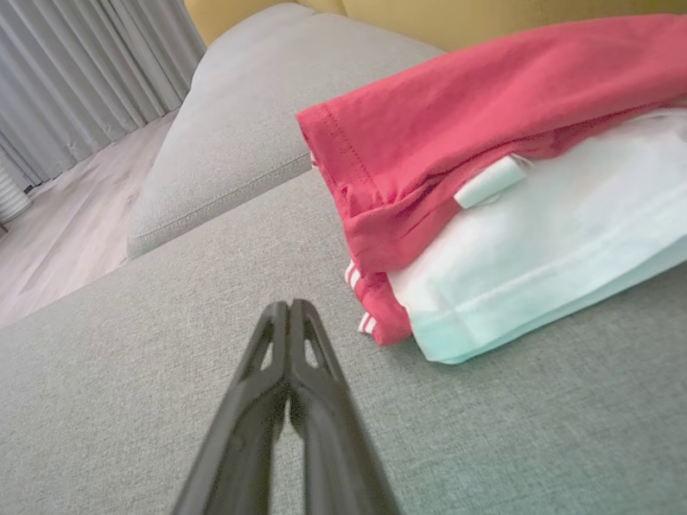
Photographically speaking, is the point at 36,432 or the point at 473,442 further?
the point at 36,432

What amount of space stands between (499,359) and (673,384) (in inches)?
2.05

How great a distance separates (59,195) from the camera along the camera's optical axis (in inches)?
107.12

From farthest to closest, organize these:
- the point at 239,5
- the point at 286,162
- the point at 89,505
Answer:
the point at 239,5 → the point at 286,162 → the point at 89,505

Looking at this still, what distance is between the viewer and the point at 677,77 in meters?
0.177

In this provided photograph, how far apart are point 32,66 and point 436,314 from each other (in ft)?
13.072

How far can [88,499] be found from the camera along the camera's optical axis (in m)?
0.176

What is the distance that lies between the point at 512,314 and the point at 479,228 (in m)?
0.036

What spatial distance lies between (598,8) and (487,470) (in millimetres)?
513

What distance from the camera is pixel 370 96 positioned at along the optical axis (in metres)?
0.228

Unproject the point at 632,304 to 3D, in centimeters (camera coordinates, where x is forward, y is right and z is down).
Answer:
(17.0, 10.7, 1.8)

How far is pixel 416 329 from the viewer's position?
6.66 inches

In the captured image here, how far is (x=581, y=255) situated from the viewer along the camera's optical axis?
17.6cm

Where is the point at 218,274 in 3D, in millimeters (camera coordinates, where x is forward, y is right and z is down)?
(290, -88, 12)

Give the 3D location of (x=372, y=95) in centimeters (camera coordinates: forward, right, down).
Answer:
(22.7, 1.4, -8.3)

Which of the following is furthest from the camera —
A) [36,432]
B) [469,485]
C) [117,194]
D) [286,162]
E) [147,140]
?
[147,140]

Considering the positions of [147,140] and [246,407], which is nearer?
[246,407]

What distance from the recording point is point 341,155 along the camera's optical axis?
0.231m

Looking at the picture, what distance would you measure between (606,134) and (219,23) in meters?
2.720

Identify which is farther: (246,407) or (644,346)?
(644,346)

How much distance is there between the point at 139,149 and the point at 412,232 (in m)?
2.964

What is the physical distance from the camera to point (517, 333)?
17.1 cm

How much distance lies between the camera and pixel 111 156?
2.959m
